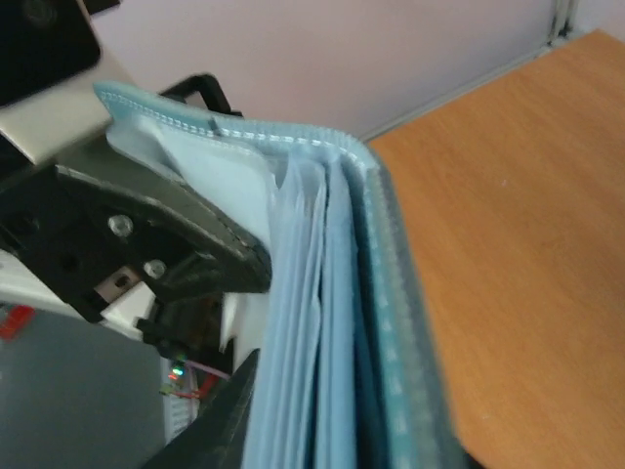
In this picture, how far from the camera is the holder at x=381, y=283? 7.4 centimeters.
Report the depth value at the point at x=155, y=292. 14.3 centimeters.
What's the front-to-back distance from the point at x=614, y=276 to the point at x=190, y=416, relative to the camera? 6.9 centimeters.
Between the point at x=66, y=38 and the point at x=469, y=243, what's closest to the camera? The point at x=66, y=38.
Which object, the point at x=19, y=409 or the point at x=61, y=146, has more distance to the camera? The point at x=19, y=409.
